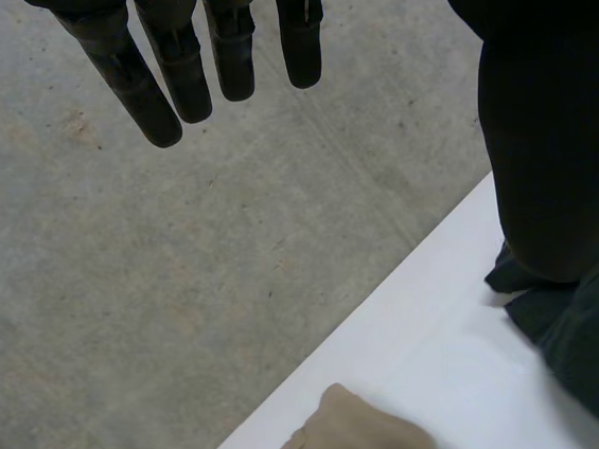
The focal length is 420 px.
Question: Give the depth of point (348, 318) relative to the camera. Tell me briefly.
Answer: The depth of point (348, 318) is 579 millimeters.

Question: How far does point (348, 318) sit from point (383, 377)? Tell me briefly.
Answer: From point (383, 377) to point (348, 318) it is 178 millimeters.

Question: Which is closer to the camera if you compare point (247, 377) and point (443, 197)? Tell me briefly.
Answer: Depth-wise, of point (247, 377) and point (443, 197), the nearer is point (247, 377).

Question: How far away does point (425, 10) sit from the point where this was shot? Tell me briefly.
Answer: The depth of point (425, 10) is 632 millimeters.

Question: Which has the larger depth value, point (116, 261) or point (383, 377)? Use a full sentence.
Answer: Between point (383, 377) and point (116, 261), the one that lies farther from the camera is point (116, 261).

Question: How much distance separates the camera from point (254, 352)? Use a full sentence.
Answer: The distance between the camera and point (254, 352) comes out to 551 millimeters.

